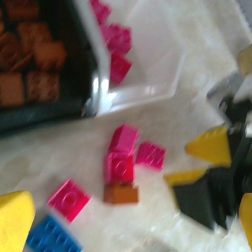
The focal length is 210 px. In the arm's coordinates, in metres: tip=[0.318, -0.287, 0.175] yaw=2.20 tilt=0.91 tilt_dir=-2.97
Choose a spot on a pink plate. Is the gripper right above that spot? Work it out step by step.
Pink plate: at (69, 198)
Spot straight below the gripper: (69, 200)
Gap right in the picture ≈ 0.000 m
Gap up in the picture ≈ 0.003 m
Picture right, in the arm's axes = (cos(yaw), sin(yaw)) = (cos(2.20), sin(2.20)) = (-0.589, 0.808)
Picture up, in the arm's axes = (-sin(yaw), cos(yaw)) = (-0.808, -0.589)
Move = gap right × picture right + gap up × picture up = 0.000 × (-0.589, 0.808) + 0.003 × (-0.808, -0.589) = (-0.002, -0.002) m
Target = tip + move = (0.318, -0.287) + (-0.002, -0.002) = (0.316, -0.289) m
Length of the move = √((-0.002)² + (-0.002)²) = 0.003 m
Lined up (within 0.02 m)? 0.003 < 0.02, so yes
